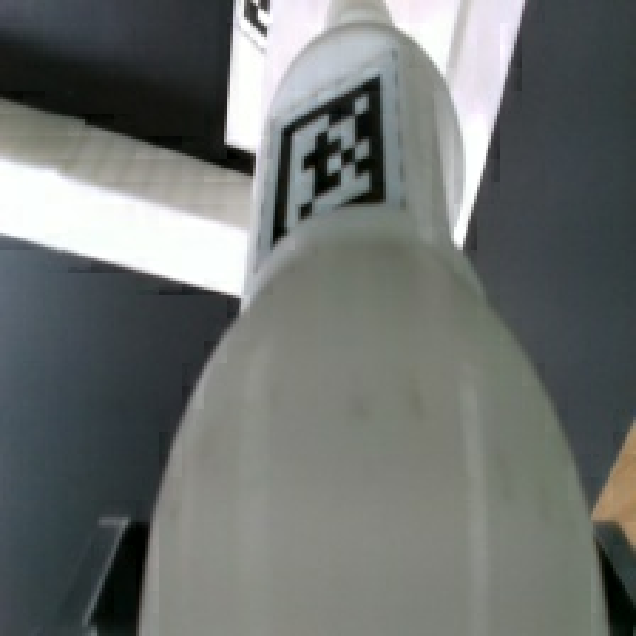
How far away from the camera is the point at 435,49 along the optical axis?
0.178m

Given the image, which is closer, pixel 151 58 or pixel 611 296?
pixel 151 58

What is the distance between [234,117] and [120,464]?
0.485ft

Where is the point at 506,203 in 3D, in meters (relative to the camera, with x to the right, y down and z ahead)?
(0.093, -0.031, 0.226)

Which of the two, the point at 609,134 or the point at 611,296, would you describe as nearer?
the point at 609,134

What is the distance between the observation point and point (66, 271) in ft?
0.753

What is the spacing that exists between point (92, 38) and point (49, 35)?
0.059 feet

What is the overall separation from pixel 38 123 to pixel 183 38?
0.065 m

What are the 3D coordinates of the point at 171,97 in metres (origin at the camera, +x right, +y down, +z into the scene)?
(-0.068, -0.055, 0.203)

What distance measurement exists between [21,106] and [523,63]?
0.225m

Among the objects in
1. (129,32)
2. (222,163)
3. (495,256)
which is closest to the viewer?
(129,32)

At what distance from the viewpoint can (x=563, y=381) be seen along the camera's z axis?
26.6cm

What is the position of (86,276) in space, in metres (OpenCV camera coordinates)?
(-0.121, -0.010, 0.231)

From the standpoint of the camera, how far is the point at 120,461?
0.898 feet

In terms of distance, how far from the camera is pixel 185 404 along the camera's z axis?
260mm

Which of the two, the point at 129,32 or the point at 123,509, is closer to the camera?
the point at 129,32

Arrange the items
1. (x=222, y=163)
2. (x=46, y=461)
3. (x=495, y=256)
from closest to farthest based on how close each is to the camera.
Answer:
1. (x=222, y=163)
2. (x=495, y=256)
3. (x=46, y=461)

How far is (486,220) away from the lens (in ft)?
0.751

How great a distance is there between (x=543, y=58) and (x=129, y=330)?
21.9 cm

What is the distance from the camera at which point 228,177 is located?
205 millimetres

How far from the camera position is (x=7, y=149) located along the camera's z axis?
7.10 inches

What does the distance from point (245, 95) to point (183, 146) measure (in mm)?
33

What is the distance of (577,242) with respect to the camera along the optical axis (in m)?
0.236
